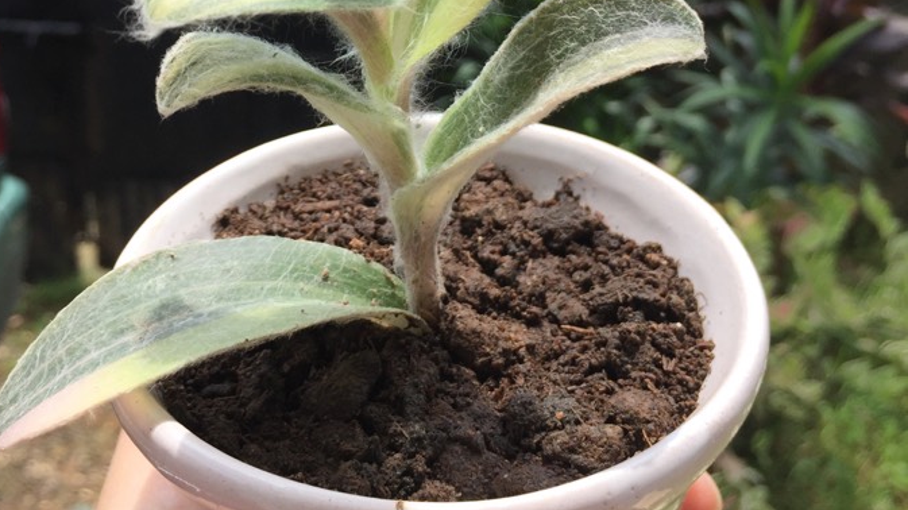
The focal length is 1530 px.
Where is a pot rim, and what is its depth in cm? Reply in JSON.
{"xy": [578, 493], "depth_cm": 20.5}
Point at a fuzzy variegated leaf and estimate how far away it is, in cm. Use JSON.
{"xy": [182, 321], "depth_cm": 21.8}
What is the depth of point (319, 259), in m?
0.230
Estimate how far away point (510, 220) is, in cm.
27.0
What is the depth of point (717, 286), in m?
0.248
